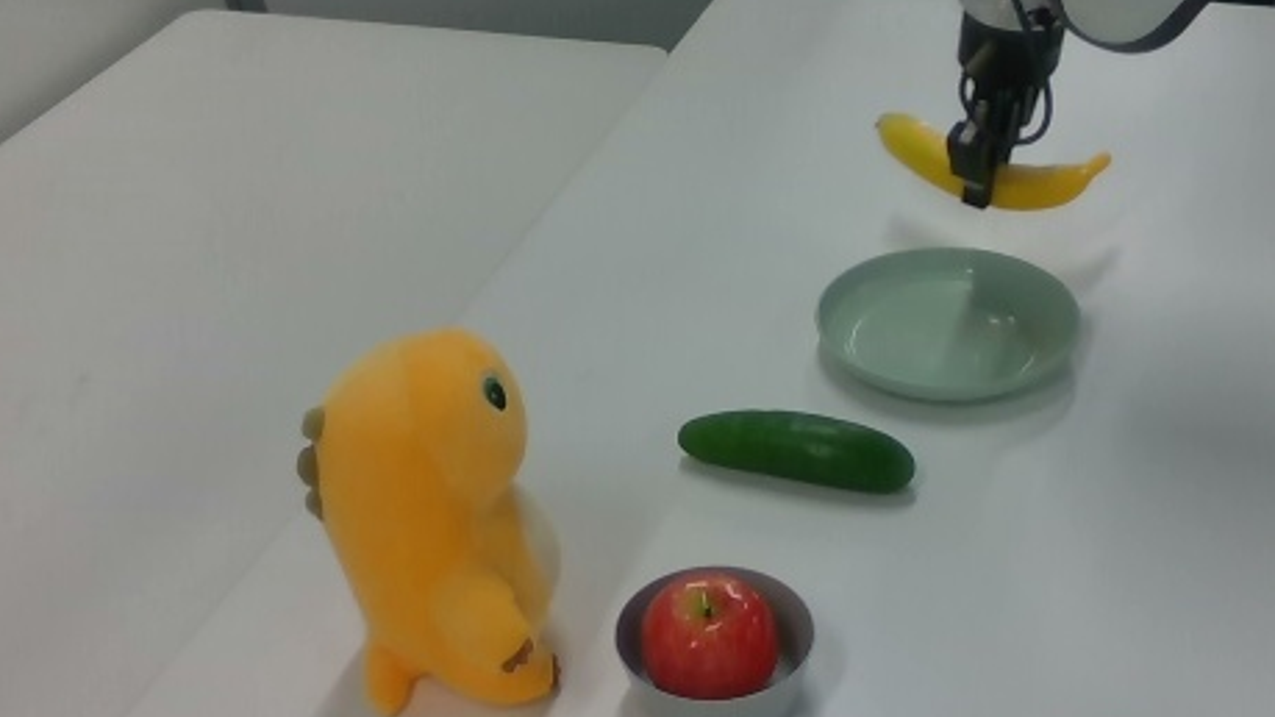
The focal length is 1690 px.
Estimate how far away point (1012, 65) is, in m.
1.219
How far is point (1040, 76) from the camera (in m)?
1.232
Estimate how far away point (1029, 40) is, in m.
1.202
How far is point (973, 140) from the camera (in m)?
1.246
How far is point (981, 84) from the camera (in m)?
1.240
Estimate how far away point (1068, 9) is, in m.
1.058
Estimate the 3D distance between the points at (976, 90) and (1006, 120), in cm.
4.1
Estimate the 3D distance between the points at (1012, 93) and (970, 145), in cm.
5.9
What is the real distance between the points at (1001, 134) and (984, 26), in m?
0.097
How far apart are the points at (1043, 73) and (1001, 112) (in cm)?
4.5
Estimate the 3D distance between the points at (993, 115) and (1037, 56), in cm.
5.6
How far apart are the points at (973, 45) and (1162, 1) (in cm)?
21.3
